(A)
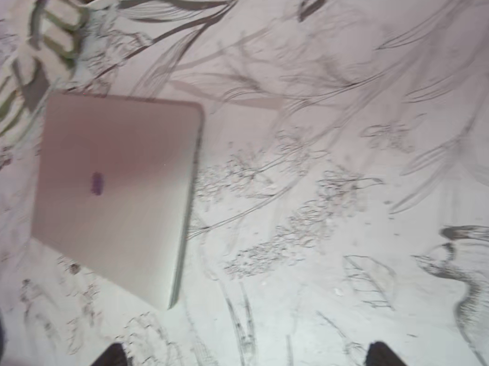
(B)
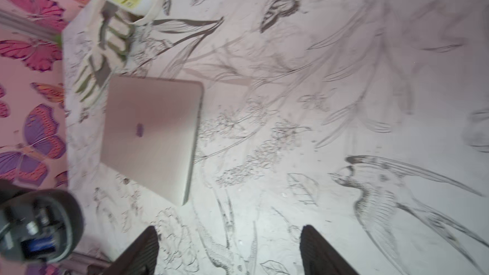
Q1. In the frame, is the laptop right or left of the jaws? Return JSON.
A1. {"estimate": "left"}

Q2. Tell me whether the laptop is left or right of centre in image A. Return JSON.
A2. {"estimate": "left"}

